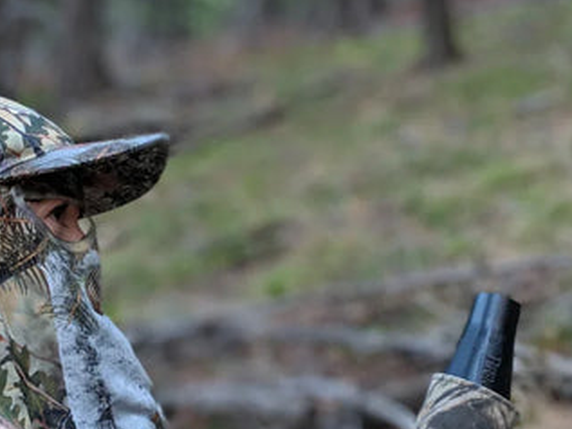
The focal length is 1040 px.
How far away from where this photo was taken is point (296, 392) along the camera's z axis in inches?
225

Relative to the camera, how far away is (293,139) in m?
12.9

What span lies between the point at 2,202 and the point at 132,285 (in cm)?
640

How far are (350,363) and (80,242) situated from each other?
179 inches

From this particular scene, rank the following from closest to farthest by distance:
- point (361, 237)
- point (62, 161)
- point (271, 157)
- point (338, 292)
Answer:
1. point (62, 161)
2. point (338, 292)
3. point (361, 237)
4. point (271, 157)

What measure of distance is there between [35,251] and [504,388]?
985 mm

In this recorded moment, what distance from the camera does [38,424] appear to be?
5.97 feet

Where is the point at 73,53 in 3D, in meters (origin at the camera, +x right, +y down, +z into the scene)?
(-3.06, -2.31, 15.06)

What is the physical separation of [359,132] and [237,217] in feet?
9.68

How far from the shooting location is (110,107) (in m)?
14.2

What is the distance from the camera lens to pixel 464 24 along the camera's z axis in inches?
742

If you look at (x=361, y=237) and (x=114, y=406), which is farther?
(x=361, y=237)

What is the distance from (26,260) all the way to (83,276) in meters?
0.14

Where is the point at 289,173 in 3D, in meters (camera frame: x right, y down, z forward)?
(0.04, -0.44, 11.39)

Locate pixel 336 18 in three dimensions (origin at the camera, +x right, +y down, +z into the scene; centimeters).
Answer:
(119, -461, 2501)

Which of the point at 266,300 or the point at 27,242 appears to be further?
the point at 266,300

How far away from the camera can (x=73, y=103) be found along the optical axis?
48.6 ft

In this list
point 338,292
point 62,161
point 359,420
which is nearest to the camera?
point 62,161

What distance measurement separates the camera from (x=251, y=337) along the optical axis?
675cm

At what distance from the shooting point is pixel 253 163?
39.0ft

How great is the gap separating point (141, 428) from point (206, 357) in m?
4.68

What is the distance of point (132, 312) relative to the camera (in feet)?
24.5

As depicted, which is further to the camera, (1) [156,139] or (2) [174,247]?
(2) [174,247]
